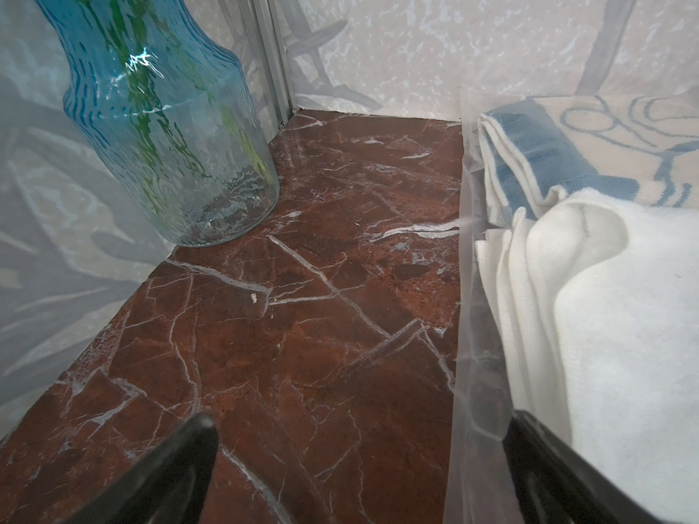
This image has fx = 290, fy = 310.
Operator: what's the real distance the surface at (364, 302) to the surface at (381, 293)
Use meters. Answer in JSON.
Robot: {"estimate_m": 0.015}
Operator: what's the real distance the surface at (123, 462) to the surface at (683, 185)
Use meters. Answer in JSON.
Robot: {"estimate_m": 0.386}
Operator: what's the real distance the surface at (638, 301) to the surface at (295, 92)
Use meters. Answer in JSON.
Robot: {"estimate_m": 0.451}
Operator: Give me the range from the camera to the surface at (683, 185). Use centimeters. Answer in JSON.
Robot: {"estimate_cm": 19.2}
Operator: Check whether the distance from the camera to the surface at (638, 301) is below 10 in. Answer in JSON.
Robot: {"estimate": true}
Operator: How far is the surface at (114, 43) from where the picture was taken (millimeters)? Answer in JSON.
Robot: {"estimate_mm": 184}
